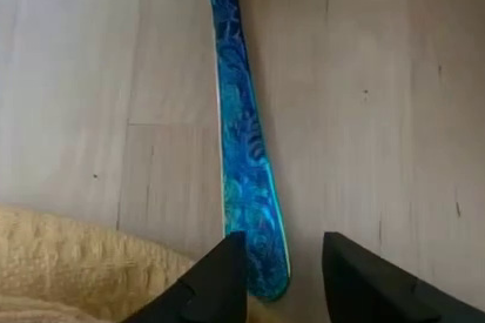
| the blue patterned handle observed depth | 118 millimeters |
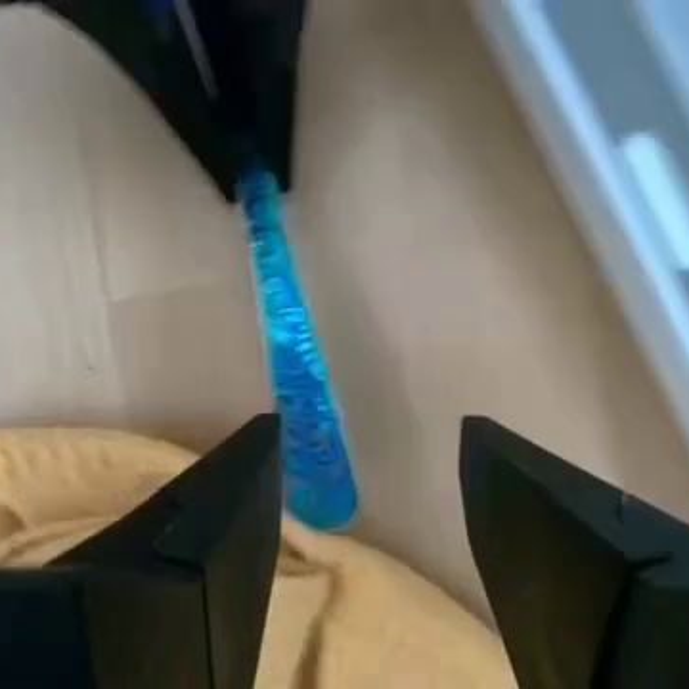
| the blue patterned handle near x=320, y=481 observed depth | 166 millimeters |
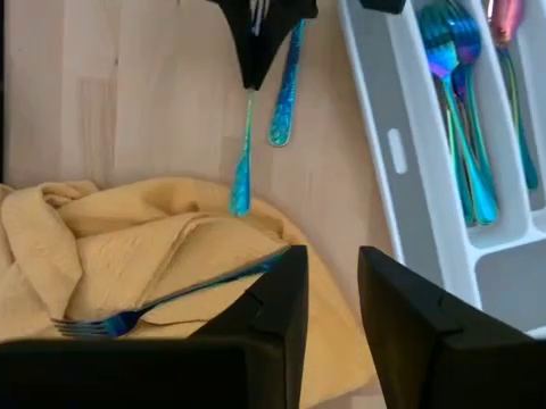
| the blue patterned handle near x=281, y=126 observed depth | 335 millimeters |
